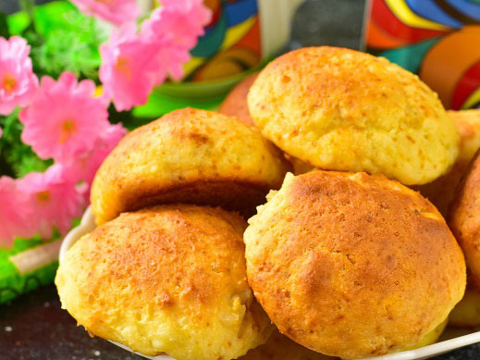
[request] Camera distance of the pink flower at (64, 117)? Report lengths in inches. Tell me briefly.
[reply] The estimated depth of the pink flower at (64, 117) from the camera is 16.6 inches.
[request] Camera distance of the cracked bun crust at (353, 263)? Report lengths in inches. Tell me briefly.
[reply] The estimated depth of the cracked bun crust at (353, 263) from the camera is 13.8 inches.
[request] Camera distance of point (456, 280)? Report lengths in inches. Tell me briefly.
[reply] The estimated depth of point (456, 280) from the camera is 14.5 inches.
